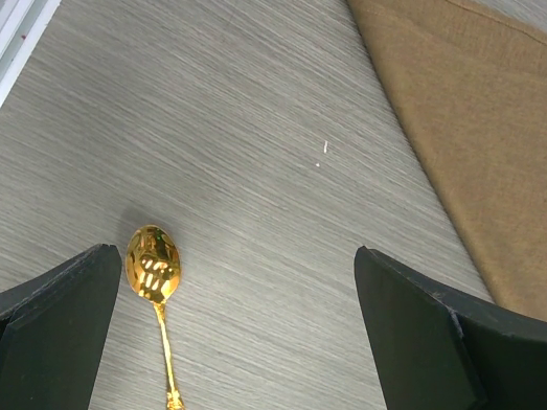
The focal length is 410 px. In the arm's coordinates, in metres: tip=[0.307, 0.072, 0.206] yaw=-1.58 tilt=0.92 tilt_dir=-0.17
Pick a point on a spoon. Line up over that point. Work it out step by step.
Spoon: pixel (153, 257)
Spot straight below the gripper: (189, 231)
Gap right in the picture ≈ -0.029 m
Gap up in the picture ≈ -0.017 m
Picture right, in the arm's axes = (cos(yaw), sin(yaw)) = (cos(-1.58), sin(-1.58)) = (-0.009, -1.000)
Picture up, in the arm's axes = (-sin(yaw), cos(yaw)) = (1.000, -0.009)
Move = gap right · picture right + gap up · picture up = -0.029 · (-0.009, -1.000) + (-0.017) · (1.000, -0.009) = (-0.017, 0.029) m
Target = tip + move = (0.307, 0.072) + (-0.017, 0.029) = (0.290, 0.101) m
Distance to move = √((-0.017)² + 0.029²) = 0.034 m
Already lined up (within 0.02 m)? 0.034 ≥ 0.02, so no
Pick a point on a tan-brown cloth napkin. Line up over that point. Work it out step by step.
Tan-brown cloth napkin: pixel (482, 88)
Spot straight below the gripper: (189, 231)
Gap right in the picture ≈ 0.279 m
Gap up in the picture ≈ 0.135 m
Picture right, in the arm's axes = (cos(yaw), sin(yaw)) = (cos(-1.58), sin(-1.58)) = (-0.009, -1.000)
Picture up, in the arm's axes = (-sin(yaw), cos(yaw)) = (1.000, -0.009)
Move = gap right · picture right + gap up · picture up = 0.279 · (-0.009, -1.000) + 0.135 · (1.000, -0.009) = (0.132, -0.280) m
Target = tip + move = (0.307, 0.072) + (0.132, -0.280) = (0.439, -0.208) m
Distance to move = √(0.132² + (-0.280)²) = 0.310 m
Already lined up (within 0.02 m)? 0.310 ≥ 0.02, so no
